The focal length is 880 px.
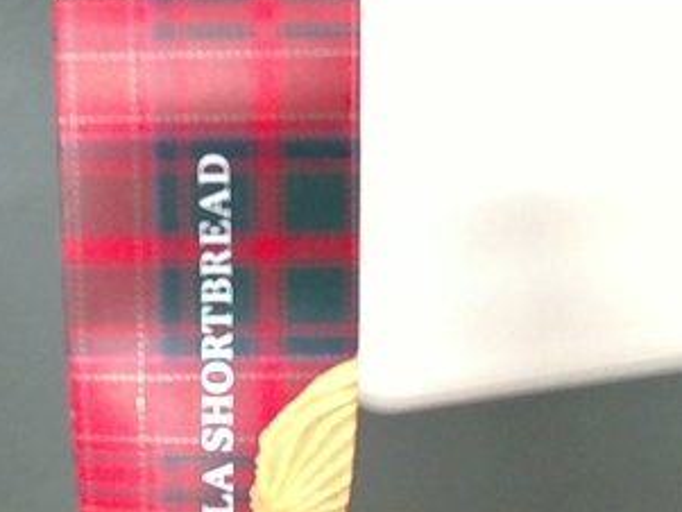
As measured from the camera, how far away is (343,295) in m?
0.12

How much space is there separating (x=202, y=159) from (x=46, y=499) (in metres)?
0.38

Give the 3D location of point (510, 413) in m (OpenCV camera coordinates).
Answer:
(0.088, 0.082, 0.458)

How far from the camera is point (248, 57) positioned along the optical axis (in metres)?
0.11

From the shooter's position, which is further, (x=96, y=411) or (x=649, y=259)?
(x=649, y=259)

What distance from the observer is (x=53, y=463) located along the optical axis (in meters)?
0.43

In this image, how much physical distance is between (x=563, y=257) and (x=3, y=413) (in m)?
0.29

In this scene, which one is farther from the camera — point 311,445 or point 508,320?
point 508,320

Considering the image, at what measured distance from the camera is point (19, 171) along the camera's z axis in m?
0.41

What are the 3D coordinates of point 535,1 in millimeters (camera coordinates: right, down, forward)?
(89, -117, 417)

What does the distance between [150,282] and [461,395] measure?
1.163 ft

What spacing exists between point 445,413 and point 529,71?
0.17m

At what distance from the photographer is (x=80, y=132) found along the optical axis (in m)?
0.11

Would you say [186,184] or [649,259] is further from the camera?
[649,259]

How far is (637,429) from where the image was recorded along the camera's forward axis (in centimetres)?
46.9

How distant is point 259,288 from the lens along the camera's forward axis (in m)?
0.11

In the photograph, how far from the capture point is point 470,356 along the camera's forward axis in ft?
1.46

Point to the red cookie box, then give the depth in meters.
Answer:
(207, 363), 0.115 meters
